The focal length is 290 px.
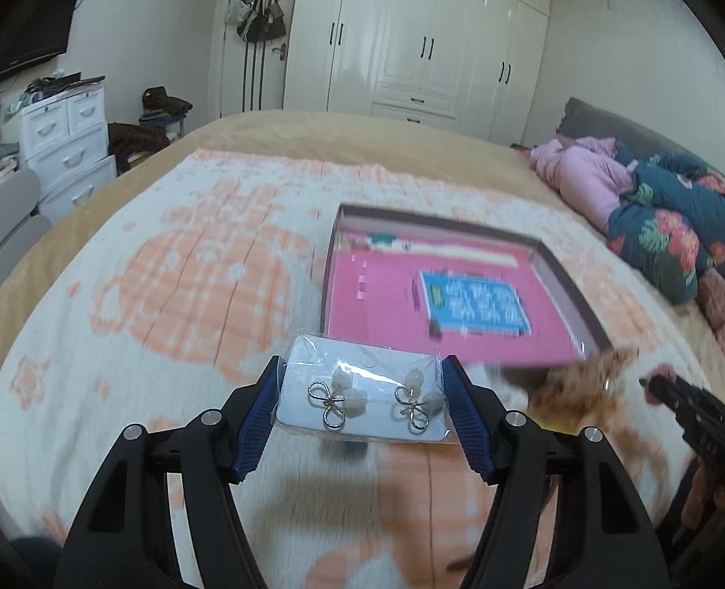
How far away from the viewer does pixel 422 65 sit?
1911 millimetres

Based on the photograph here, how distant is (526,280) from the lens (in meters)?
0.347

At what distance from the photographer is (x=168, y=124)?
4.753 feet

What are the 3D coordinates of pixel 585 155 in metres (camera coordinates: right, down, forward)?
(0.782, -0.486, 0.690)

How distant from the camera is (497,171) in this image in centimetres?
86.7

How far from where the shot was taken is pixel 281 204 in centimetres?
39.8

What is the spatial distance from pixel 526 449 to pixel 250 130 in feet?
3.524

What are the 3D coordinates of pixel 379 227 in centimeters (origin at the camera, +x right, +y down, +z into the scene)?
(2.3, -8.6, 36.6)

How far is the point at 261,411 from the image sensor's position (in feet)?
0.258

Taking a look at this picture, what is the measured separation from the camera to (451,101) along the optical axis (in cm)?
214.3

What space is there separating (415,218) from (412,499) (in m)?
0.315

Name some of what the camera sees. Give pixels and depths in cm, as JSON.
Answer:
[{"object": "white earring card", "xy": [363, 398], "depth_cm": 9.8}, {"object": "open pink-lined box", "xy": [436, 298], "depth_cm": 29.0}]

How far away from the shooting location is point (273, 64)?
7.024 feet

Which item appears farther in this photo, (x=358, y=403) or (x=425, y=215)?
(x=425, y=215)

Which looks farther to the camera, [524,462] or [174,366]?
[174,366]

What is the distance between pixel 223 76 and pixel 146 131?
6.225 ft

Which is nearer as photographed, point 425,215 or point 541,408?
point 541,408

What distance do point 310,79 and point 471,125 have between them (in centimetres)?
156.3
